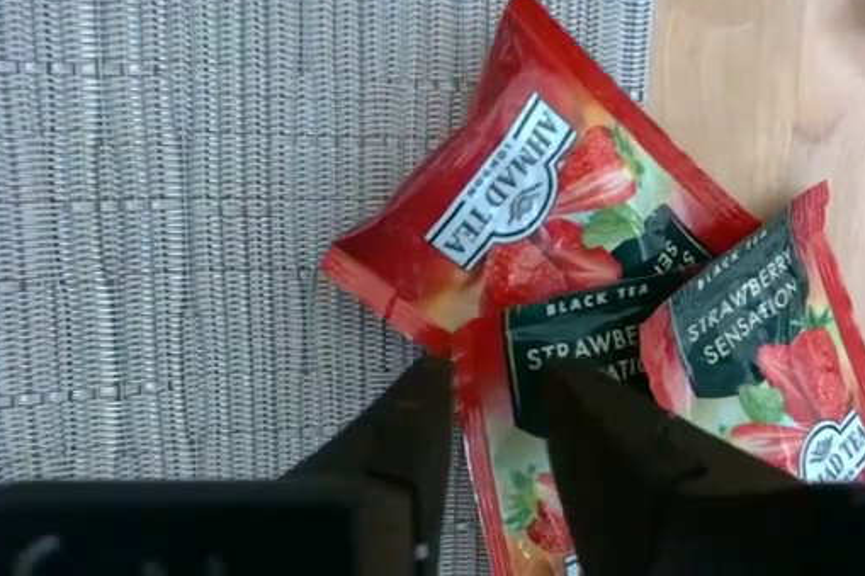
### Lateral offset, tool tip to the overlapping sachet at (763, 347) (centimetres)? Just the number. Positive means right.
+5.3

